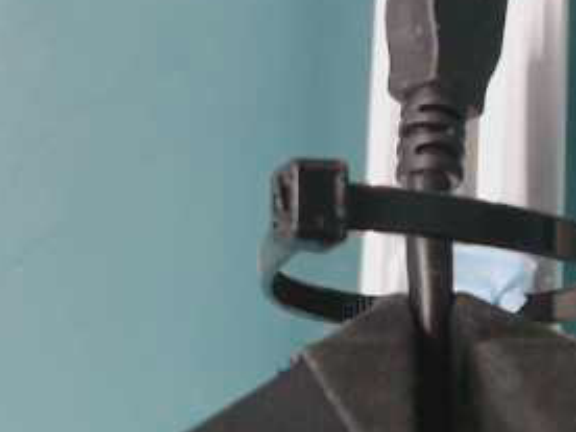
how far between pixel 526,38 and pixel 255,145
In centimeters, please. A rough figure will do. ~5 centimeters
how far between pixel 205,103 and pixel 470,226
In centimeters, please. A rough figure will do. ~9 centimeters
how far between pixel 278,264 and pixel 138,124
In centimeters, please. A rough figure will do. ~10 centimeters
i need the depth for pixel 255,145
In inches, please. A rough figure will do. ~9 inches
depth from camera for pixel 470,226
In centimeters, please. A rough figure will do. ~16 centimeters
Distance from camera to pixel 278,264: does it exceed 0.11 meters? yes
